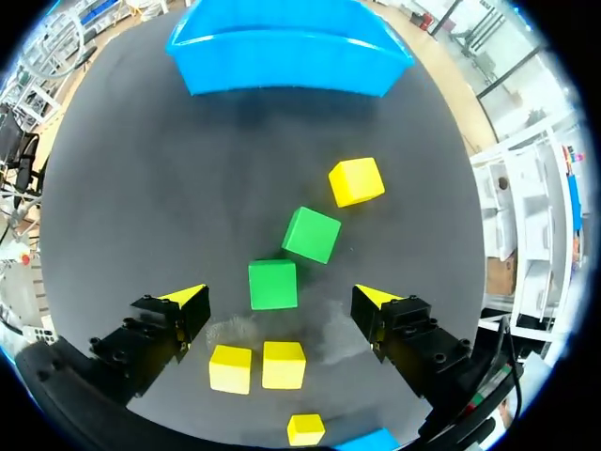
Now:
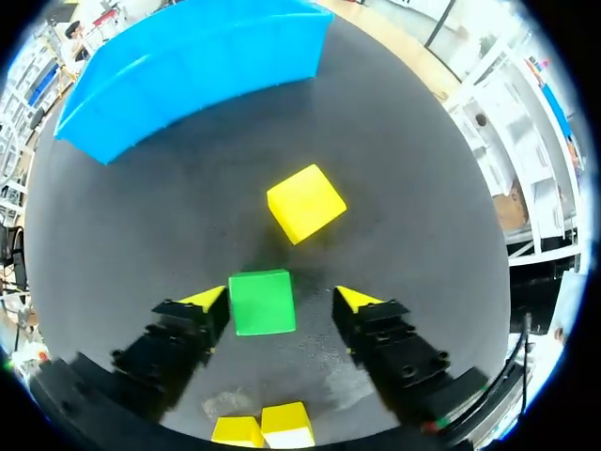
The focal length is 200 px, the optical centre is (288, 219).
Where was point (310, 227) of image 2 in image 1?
[359, 194]
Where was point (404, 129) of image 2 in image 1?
[433, 160]
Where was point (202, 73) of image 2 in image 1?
[308, 62]
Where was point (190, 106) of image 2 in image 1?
[286, 81]
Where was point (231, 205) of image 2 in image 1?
[302, 164]
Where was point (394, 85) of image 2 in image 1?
[437, 125]
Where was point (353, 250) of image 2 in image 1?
[375, 226]
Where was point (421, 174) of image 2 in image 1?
[434, 196]
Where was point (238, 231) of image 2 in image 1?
[303, 184]
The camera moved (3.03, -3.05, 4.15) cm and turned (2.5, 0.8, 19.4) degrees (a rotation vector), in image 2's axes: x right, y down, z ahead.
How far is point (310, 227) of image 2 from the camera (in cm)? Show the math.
Match in image 1: (359, 194)
Lens distortion: small
Without the rotation = (359, 194) rotated by (-2.5, -0.8, -19.4) degrees = (345, 181)
Disparity in y = 181 - 227 = -46 px
Pixels from centre = 181 - 219 = -38 px
Depth = (focal length * move down - pixels from centre * move ahead) / disparity = (200 * (-3.05) - (-38) * 4.15) / (-46) = (-610 - (-157.7)) / (-46) = -452.3 / (-46) = 9.8 cm
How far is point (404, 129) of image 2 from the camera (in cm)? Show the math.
Match in image 1: (433, 160)
Lens distortion: too large to triangulate
Depth by eye ~ 13.7 cm
